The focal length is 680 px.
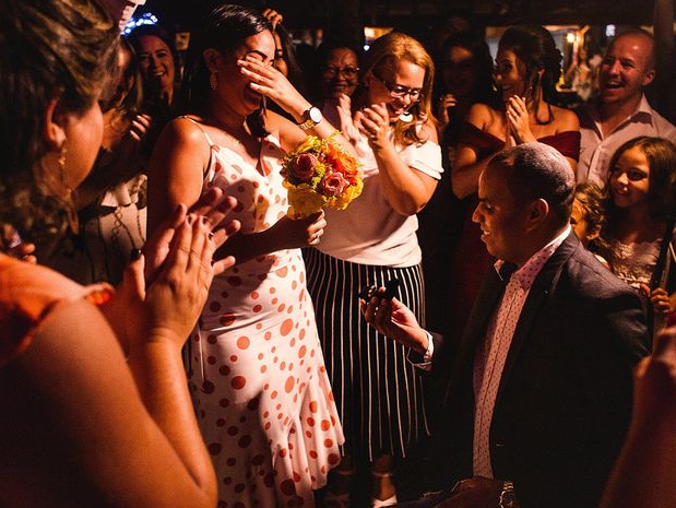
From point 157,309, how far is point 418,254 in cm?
209

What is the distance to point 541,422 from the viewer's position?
1.92 meters

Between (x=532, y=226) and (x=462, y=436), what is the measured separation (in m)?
0.74

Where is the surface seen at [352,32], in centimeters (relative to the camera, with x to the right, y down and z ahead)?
(9, -148, 456)

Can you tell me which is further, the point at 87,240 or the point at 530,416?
the point at 87,240

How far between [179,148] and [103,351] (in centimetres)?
140

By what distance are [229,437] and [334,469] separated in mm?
879

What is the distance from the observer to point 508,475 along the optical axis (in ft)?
6.56

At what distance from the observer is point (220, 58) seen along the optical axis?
95.1 inches

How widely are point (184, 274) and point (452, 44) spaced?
120 inches

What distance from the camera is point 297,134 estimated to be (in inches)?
108

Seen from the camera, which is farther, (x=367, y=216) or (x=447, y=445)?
(x=367, y=216)

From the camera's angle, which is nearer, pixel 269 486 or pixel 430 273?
pixel 269 486

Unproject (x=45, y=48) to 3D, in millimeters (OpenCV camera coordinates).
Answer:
(-439, -308, 1022)

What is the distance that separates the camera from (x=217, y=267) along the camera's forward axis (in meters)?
1.50

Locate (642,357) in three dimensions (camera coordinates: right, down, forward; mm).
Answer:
(805, 274, 1795)

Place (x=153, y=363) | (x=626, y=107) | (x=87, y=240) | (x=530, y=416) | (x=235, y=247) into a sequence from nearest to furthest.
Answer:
(x=153, y=363)
(x=530, y=416)
(x=235, y=247)
(x=87, y=240)
(x=626, y=107)

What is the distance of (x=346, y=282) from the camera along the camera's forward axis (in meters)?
3.05

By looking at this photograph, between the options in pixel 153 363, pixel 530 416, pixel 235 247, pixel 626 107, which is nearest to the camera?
pixel 153 363

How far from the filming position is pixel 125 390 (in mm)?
950

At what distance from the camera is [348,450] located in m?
3.15

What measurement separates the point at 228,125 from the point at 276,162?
227mm

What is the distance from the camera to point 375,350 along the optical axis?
3.09 metres
